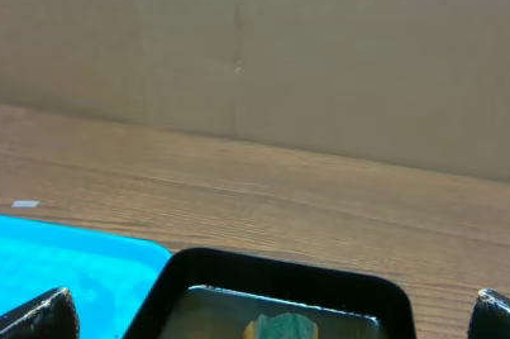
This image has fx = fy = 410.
Input: The sponge: how do the jaws need to move on all three axes to get there (cm)?
Output: Right: 0.6 cm / down: 15.0 cm / forward: 12.7 cm
Input: Is the black tray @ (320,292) less than 16 cm away from the gripper tips or not?
Output: No
